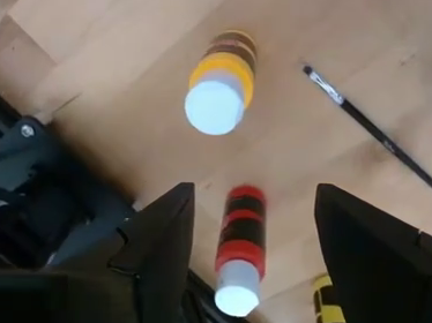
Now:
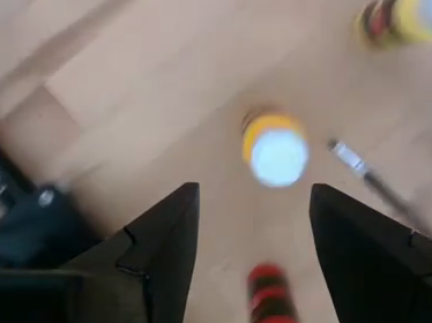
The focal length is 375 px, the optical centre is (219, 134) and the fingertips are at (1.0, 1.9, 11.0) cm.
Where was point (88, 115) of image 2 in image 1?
[58, 47]
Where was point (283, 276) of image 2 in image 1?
[259, 196]
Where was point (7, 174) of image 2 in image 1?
out of view
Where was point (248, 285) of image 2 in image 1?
[226, 204]
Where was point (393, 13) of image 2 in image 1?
out of view
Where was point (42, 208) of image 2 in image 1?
[27, 138]
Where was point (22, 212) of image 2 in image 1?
[10, 143]
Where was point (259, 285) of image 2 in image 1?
[233, 207]
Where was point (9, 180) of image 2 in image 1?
out of view
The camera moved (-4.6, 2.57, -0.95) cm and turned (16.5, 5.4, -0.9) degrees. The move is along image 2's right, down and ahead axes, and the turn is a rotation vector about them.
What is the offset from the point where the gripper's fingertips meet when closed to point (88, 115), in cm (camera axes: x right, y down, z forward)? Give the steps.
Match in image 1: (58, 47)
Lens distortion: small
Corrected for the turn = (58, 47) rotated by (-16.5, -5.4, 0.9) degrees = (20, 152)
Shift in x = 20 - 88 = -68 px
Pixels from centre = 20 - 219 = -199 px
Depth = (focal length × move right - pixels from centre × move ahead) / shift = (375 × (-4.6) - (-199) × (-0.95)) / (-68) = (-1725 - 189.05) / (-68) = -1914.05 / (-68) = 28.1 cm
Right of the camera = (x - centre x) × depth / focal length = (88 - 219) × 28.1 / 375 = -9.8 cm
Down from the camera = (y - centre y) × depth / focal length = (115 - 134) × 28.1 / 375 = -1.4 cm
Offset = (right, down, depth) - fingertips = (-9.8, -1.4, 28.1) - (1.0, 1.9, 11.0) = (-10.8, -3.3, 17.1) cm
Between the fingers? no
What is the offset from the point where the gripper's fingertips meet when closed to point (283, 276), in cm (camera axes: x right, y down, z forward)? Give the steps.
Match in image 1: (259, 196)
Lens distortion: small
Corrected for the turn = (259, 196) rotated by (-16.5, -5.4, 0.9) degrees = (223, 316)
Shift in x = 223 - 283 = -60 px
Pixels from centre = 223 - 219 = 4 px
Depth = (focal length × move right - pixels from centre × move ahead) / shift = (375 × (-4.6) - 4 × (-0.95)) / (-60) = (-1725 - (-3.8)) / (-60) = -1721.2 / (-60) = 28.7 cm
Right of the camera = (x - centre x) × depth / focal length = (283 - 219) × 28.7 / 375 = 4.9 cm
Down from the camera = (y - centre y) × depth / focal length = (276 - 134) × 28.7 / 375 = 10.9 cm
Offset = (right, down, depth) - fingertips = (4.9, 10.9, 28.7) - (1.0, 1.9, 11.0) = (3.9, 9.0, 17.7) cm
Between the fingers? no
